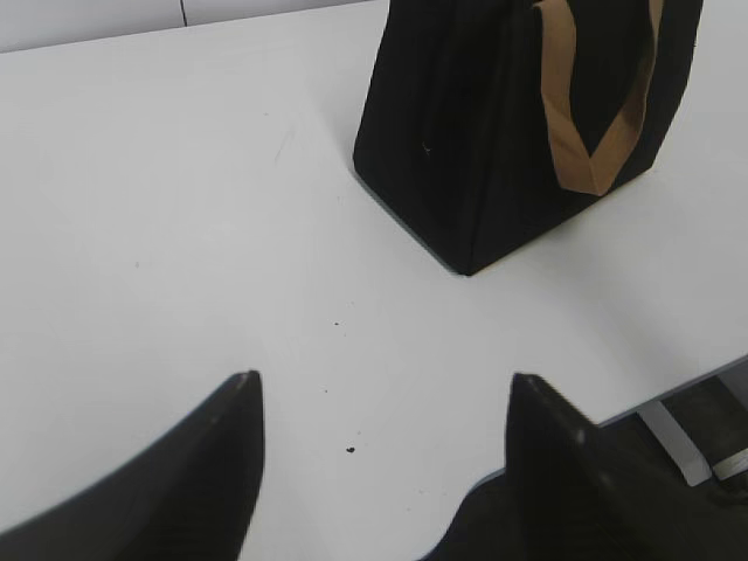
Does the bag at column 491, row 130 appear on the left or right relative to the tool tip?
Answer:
Right
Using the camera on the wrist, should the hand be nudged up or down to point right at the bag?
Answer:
Up
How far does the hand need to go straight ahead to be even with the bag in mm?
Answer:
Roughly 275 millimetres
